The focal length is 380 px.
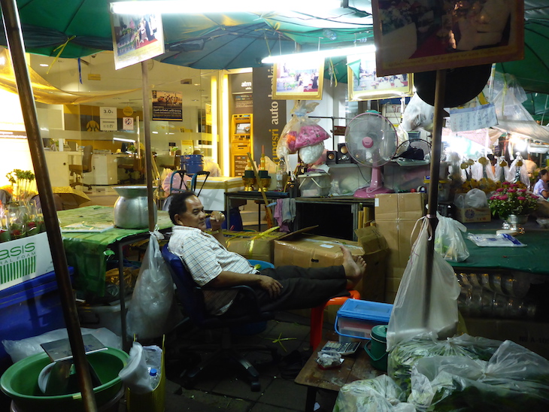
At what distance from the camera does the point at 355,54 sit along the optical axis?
13.7 feet

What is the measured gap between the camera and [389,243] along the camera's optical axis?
3848 millimetres

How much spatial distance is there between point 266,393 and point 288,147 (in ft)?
11.1

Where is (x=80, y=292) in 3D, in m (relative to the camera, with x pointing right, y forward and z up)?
(-1.34, 2.63, -0.59)

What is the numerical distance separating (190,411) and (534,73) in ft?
20.3

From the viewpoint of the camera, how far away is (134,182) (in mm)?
13539

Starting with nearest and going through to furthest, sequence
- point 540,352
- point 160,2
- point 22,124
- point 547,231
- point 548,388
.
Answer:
point 548,388 < point 540,352 < point 160,2 < point 547,231 < point 22,124

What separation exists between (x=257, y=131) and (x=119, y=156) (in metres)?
6.45

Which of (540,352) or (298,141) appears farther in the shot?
(298,141)

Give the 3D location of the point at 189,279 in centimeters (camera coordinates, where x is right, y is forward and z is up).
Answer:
(-53, 238, -46)

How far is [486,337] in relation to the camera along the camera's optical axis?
221 centimetres

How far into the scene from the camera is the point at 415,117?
4.55 metres

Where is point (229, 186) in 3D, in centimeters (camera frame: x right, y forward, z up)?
(-64, 544, 28)

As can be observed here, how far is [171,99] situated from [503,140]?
9908mm

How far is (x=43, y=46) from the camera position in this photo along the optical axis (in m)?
3.99

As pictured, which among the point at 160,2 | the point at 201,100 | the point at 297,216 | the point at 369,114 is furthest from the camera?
the point at 201,100

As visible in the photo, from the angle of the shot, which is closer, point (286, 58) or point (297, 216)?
point (286, 58)

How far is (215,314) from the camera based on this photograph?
8.05 feet

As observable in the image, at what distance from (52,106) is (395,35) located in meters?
13.3

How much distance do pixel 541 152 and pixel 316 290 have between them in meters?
14.6

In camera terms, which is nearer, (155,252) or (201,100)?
(155,252)

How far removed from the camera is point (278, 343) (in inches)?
121

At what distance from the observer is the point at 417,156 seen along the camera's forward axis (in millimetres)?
4336
